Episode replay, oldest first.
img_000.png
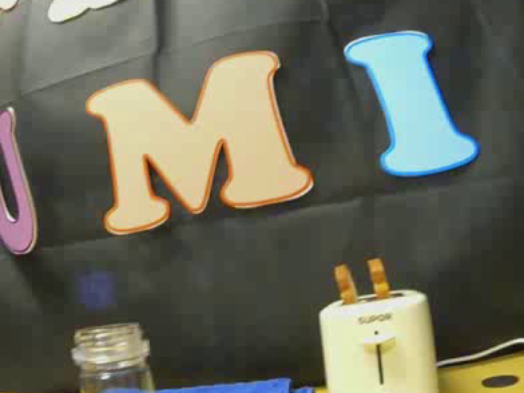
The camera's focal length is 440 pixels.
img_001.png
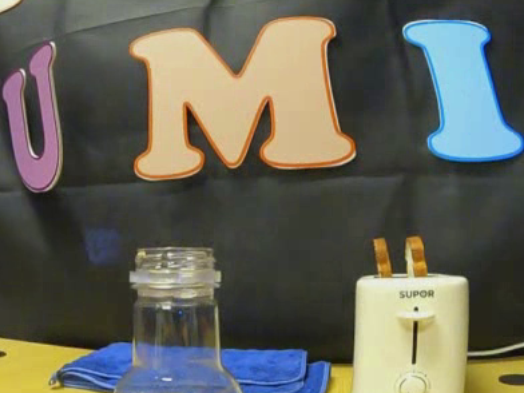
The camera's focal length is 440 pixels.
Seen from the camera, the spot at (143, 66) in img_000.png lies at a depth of 814 mm.
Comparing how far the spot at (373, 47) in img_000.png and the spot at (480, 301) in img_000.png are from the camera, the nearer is the spot at (480, 301) in img_000.png.
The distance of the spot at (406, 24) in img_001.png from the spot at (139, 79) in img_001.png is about 507 mm.
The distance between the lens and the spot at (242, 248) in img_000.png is 693 mm.
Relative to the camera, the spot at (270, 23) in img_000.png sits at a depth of 780 mm.
